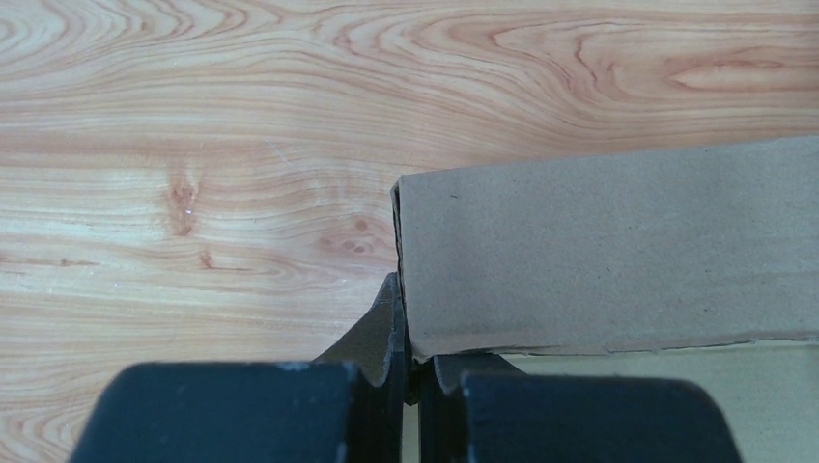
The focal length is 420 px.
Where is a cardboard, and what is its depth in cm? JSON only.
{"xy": [640, 251], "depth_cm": 9.4}
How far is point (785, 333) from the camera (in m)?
0.089
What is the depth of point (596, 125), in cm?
19.0
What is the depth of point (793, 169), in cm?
9.4
